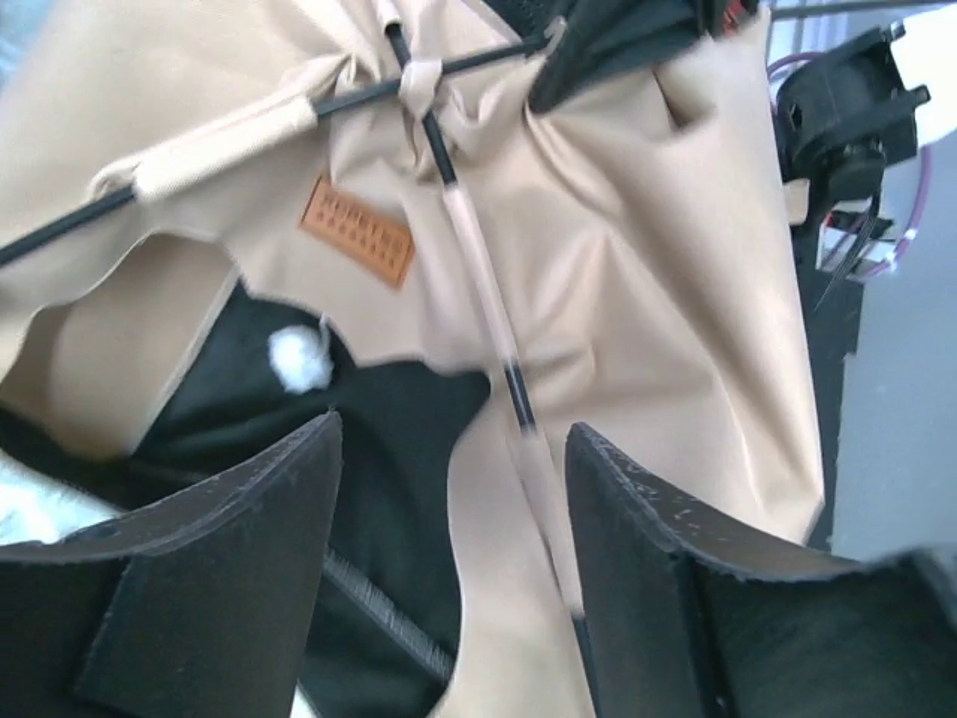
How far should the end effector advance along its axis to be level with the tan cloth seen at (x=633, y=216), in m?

The along-axis distance from the fingertips to the tan cloth seen at (x=633, y=216) works out to 0.129m.

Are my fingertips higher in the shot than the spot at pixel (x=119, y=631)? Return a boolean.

True.

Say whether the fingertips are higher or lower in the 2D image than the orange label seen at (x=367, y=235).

The fingertips are lower in the 2D image.

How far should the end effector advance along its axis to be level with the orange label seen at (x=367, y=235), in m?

The along-axis distance from the fingertips to the orange label seen at (x=367, y=235) works out to 0.135m.

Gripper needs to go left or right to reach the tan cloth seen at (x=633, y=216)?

In the photo, the tan cloth seen at (x=633, y=216) is found to the right of the gripper.

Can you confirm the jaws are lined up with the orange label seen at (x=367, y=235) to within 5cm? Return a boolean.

False

